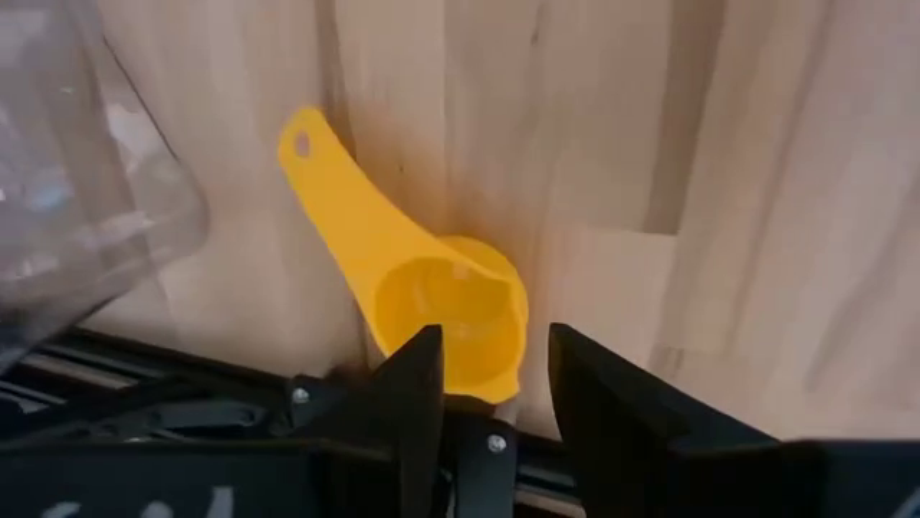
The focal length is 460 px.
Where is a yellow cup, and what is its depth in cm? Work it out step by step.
Location: (417, 281)
Edge pixels: (292, 186), (519, 364)
Size in the image = sqrt((519 - 292)**2 + (364 - 186)**2) = 288 px
Actual size ~ 11.6 cm
Depth = focal length * actual size / size in the image = 460 * 11.6 / 288 = 18.5 cm
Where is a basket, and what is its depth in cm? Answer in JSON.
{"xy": [79, 187], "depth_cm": 26.8}
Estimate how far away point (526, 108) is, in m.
0.174
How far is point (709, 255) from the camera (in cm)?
17.7
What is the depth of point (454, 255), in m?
0.176
